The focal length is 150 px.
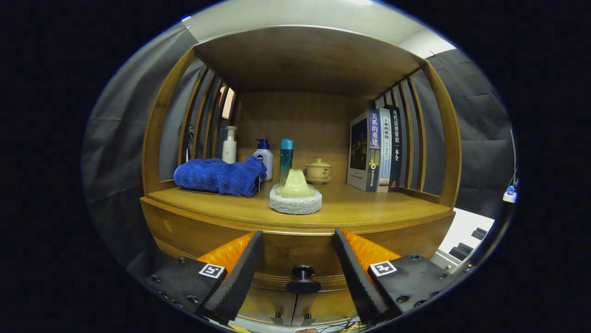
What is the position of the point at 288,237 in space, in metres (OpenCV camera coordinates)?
(-0.011, 0.079, 0.148)

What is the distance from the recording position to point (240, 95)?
50.3cm

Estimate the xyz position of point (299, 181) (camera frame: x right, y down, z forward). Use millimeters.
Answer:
(1, 15, 217)

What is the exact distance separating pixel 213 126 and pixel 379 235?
495 mm

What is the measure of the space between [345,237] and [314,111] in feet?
1.66

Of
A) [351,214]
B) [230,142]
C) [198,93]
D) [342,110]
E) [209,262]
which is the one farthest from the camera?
[342,110]

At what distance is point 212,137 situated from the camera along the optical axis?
40.0cm

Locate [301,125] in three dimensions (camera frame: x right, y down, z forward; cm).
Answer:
(0.7, -19.5, 51.9)

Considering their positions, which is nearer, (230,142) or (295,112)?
(230,142)

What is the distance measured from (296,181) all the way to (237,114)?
47.0 centimetres

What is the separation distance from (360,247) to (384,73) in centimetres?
47.6

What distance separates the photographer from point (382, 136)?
339mm

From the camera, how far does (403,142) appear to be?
336 millimetres

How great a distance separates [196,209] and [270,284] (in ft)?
0.51

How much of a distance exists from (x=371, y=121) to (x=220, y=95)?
0.47 meters

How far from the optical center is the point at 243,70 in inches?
13.05

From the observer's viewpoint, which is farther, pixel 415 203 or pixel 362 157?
pixel 362 157

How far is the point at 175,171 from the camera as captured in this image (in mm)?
223

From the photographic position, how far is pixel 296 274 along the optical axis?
146mm

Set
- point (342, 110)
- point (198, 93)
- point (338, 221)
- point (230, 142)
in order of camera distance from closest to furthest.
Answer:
1. point (338, 221)
2. point (198, 93)
3. point (230, 142)
4. point (342, 110)

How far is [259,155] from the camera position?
17.79 inches

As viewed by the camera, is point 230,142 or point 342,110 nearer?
point 230,142

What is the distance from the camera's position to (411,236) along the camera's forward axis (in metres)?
0.15
